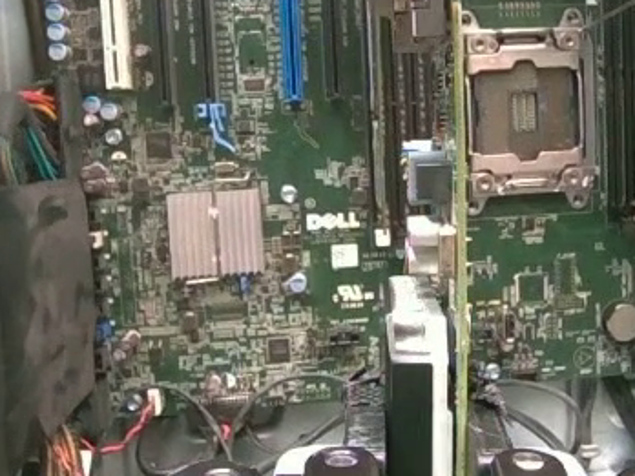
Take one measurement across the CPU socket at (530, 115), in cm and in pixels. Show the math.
Actual size ≈ 8.3 cm
Opposite edges: (527, 29), (534, 193)
Apparent size = sqrt((534 - 527)^2 + (193 - 29)^2) = 164 px
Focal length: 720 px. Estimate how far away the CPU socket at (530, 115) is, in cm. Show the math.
Depth = focal length * actual size / apparent size = 720 * 8.3 / 164 = 36.4 cm
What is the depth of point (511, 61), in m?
0.361
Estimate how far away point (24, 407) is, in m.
0.255
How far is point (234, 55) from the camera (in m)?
0.351
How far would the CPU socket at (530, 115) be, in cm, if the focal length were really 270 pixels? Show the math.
Depth = focal length * actual size / apparent size = 270 * 8.3 / 164 = 13.7 cm
